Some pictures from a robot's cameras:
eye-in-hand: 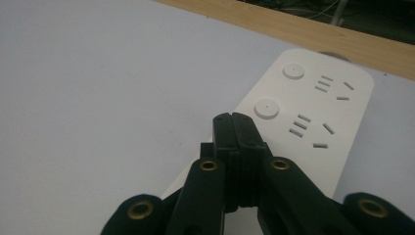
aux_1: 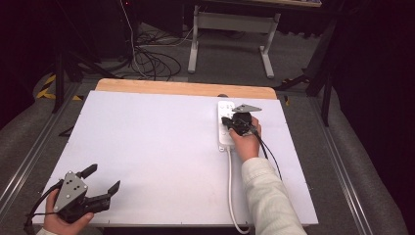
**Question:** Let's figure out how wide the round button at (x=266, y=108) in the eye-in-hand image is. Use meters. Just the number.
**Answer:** 0.014

